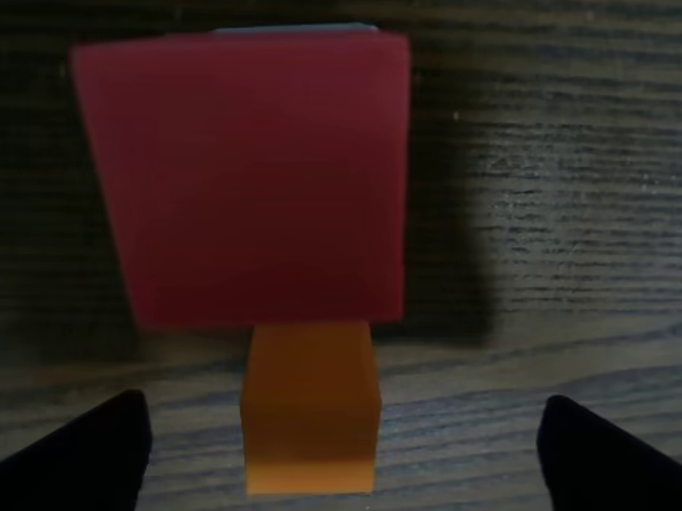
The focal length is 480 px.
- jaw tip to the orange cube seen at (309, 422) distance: 0.6 in
